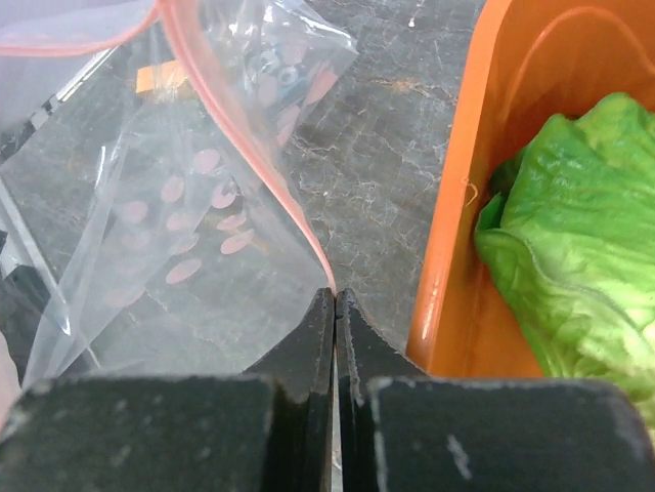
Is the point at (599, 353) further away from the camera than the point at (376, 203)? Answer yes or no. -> No.
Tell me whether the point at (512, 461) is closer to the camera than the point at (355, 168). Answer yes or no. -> Yes.
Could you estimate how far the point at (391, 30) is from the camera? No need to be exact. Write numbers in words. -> Thirty-six centimetres.
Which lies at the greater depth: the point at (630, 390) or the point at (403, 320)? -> The point at (403, 320).
